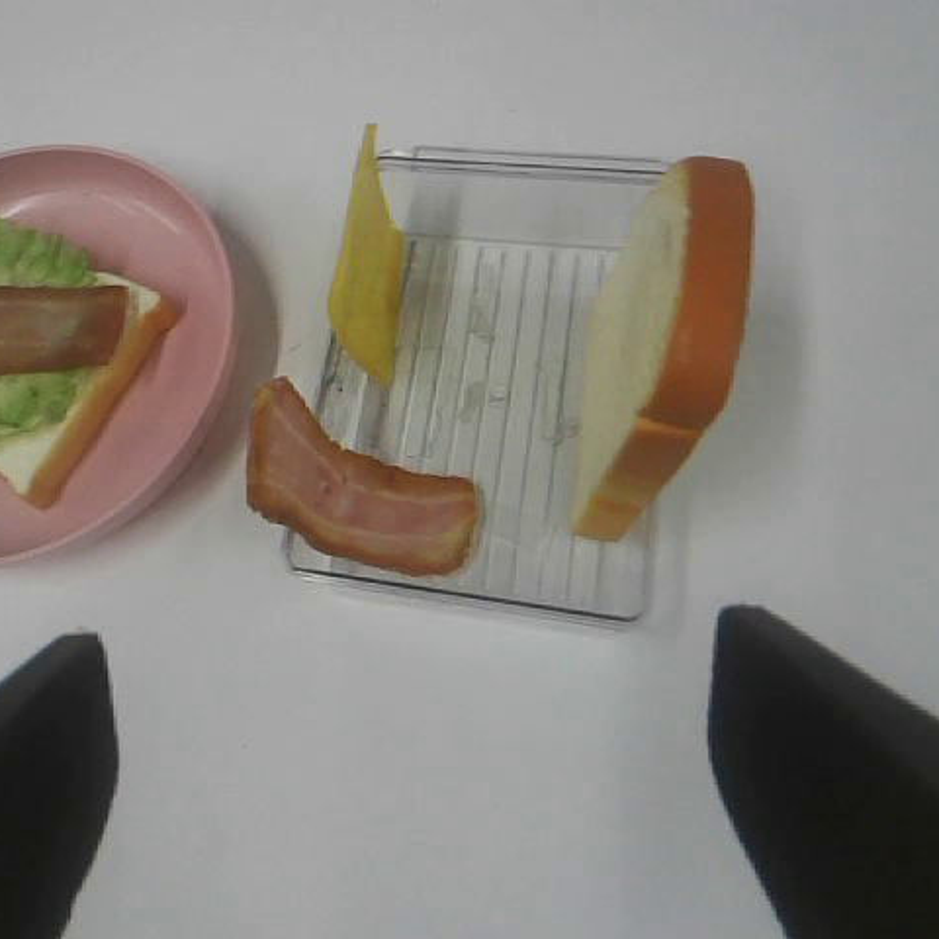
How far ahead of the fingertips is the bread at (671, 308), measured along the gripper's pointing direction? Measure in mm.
183 mm from the fingertips.
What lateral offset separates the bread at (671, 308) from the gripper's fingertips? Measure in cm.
Estimate: 8.6 cm to the right.
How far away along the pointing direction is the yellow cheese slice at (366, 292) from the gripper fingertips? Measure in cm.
About 31.0 cm.
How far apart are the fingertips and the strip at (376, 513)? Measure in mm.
Approximately 269 mm.
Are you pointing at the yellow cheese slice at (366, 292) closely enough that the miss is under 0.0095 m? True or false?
false
